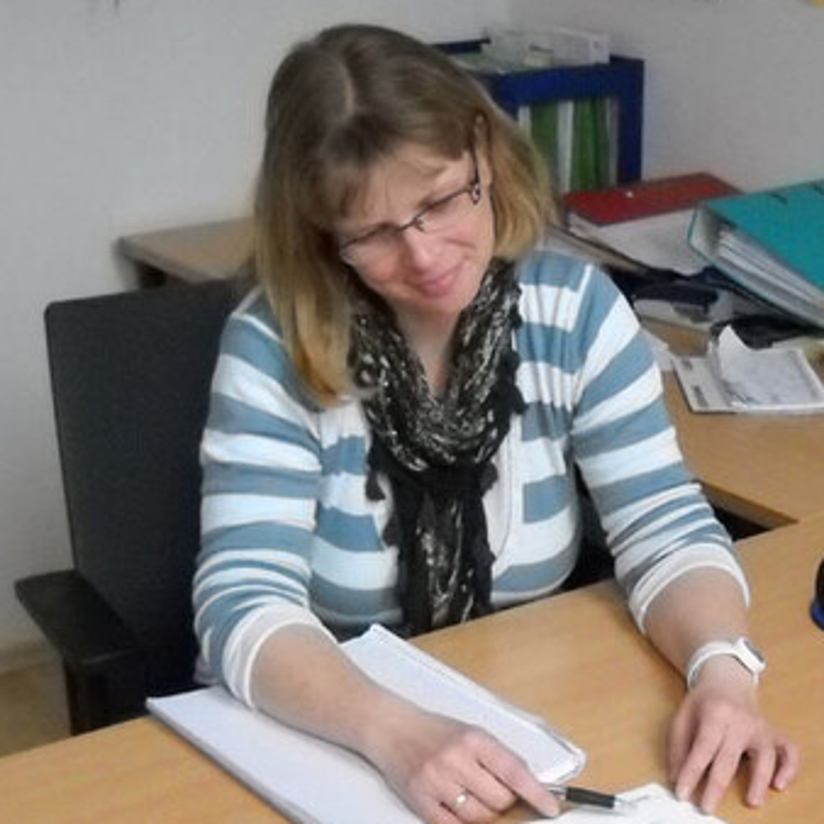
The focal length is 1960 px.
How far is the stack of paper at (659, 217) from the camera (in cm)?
300.2
